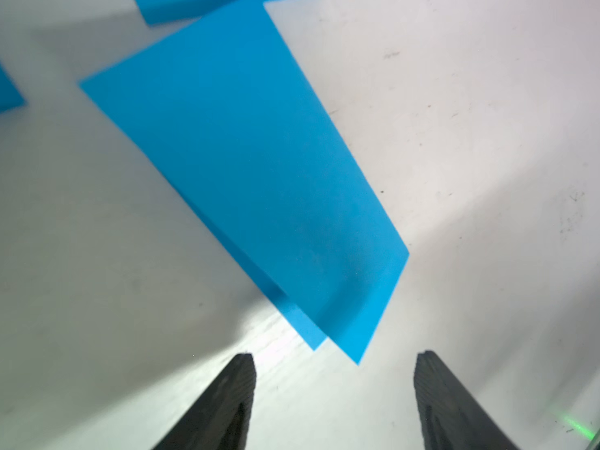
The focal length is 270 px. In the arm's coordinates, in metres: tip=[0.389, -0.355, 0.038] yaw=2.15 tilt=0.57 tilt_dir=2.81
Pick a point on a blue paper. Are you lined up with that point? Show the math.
Blue paper: at (247, 159)
Where the gripper would land: (310, 328)
Offset right in the image ≈ -0.024 m
Offset up in the image ≈ 0.067 m
Image right, in the arm's axes = (cos(yaw), sin(yaw)) = (cos(2.15), sin(2.15)) = (-0.547, 0.837)
Image up, in the arm's axes = (-sin(yaw), cos(yaw)) = (-0.837, -0.547)
Move = offset right * image right + offset up * image up = -0.024 * (-0.547, 0.837) + 0.067 * (-0.837, -0.547) = (-0.043, -0.057) m
Goal = tip + move = (0.389, -0.355) + (-0.043, -0.057) = (0.346, -0.412) m
Length of the move = sqrt((-0.043)^2 + (-0.057)^2) = 0.071 m
Lined up (within 0.02 m)? 0.071 >= 0.02, so no
